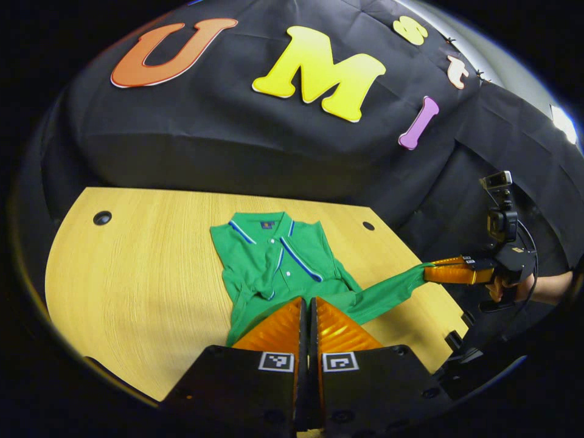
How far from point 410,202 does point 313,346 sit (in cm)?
104.4

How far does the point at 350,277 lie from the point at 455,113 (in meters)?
0.999

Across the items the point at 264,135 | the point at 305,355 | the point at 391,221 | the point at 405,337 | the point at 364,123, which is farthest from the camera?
the point at 391,221

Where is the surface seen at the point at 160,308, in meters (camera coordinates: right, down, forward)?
(-0.211, 0.154, 0.221)

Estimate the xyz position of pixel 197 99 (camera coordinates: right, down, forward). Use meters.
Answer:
(-0.232, -0.316, 0.334)

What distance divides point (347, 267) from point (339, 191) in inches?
14.52

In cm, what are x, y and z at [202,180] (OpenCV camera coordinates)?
(-25.1, -12.1, 49.1)

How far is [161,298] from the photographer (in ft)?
0.774

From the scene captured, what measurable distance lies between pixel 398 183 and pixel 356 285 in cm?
63.9

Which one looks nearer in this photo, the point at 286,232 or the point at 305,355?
the point at 305,355

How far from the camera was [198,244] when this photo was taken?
0.365 m

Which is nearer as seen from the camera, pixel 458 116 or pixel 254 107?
pixel 254 107

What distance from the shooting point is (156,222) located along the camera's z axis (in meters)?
0.376

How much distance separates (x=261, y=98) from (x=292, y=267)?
17.91 inches

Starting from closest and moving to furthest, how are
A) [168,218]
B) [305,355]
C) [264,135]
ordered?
[305,355] → [168,218] → [264,135]

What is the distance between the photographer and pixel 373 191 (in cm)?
77.0

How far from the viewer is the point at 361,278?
1.367 ft

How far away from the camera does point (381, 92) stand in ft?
1.505

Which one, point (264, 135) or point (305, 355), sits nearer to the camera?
point (305, 355)

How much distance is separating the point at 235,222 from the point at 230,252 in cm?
10.6

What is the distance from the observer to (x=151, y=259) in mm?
290

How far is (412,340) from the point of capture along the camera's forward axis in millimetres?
282

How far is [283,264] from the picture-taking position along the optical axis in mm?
389
